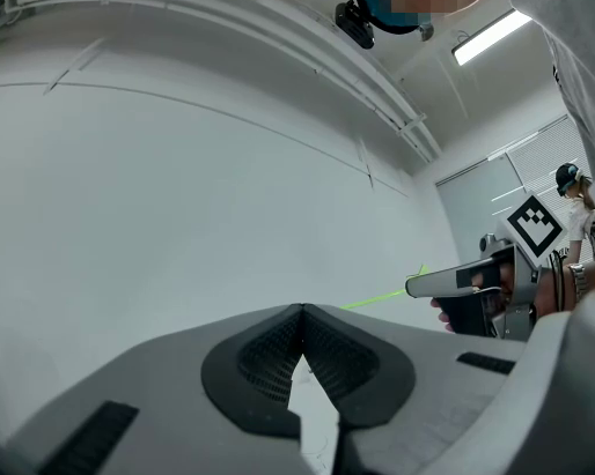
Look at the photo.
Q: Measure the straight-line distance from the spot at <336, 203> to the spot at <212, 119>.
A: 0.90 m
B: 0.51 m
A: A
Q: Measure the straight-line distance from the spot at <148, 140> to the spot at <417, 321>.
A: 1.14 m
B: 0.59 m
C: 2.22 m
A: C
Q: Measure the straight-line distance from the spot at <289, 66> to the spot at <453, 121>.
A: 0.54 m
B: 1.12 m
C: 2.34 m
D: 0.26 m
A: C
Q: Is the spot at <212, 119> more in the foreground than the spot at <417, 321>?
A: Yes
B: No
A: A
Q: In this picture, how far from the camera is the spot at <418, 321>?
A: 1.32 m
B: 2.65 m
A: A
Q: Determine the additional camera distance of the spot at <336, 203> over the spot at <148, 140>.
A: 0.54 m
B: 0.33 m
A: A
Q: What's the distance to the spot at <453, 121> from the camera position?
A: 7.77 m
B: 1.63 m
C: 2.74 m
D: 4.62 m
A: B
